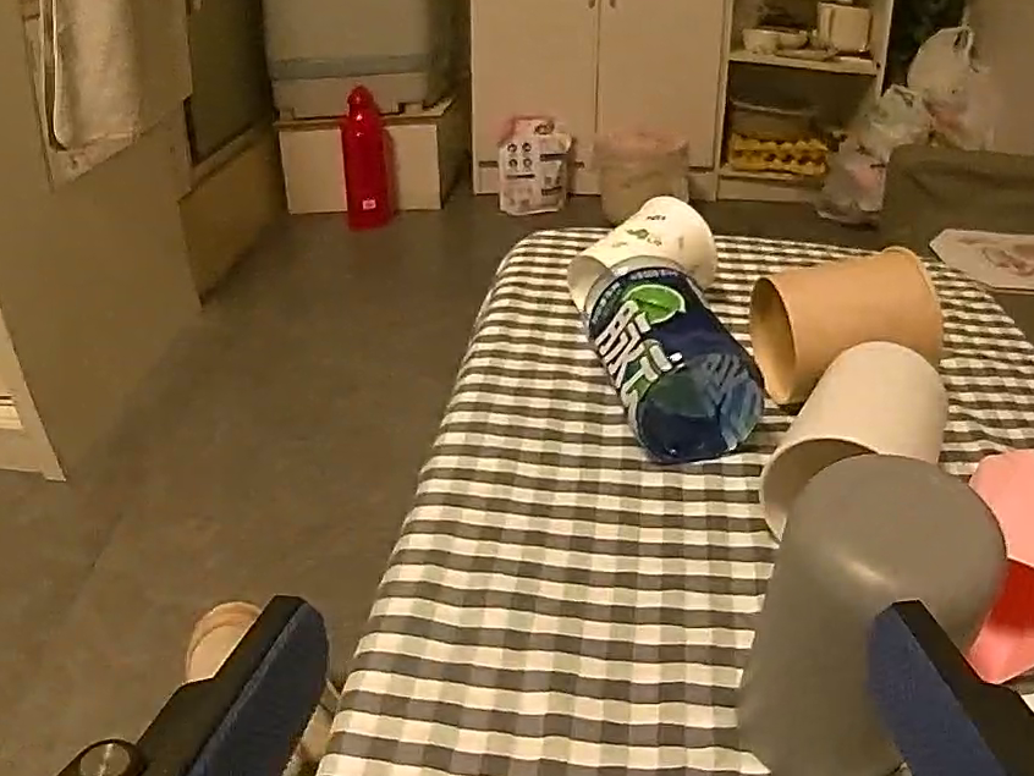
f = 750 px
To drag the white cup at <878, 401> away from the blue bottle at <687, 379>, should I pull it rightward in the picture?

Yes

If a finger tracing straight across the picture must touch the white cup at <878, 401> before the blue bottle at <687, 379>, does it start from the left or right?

Right

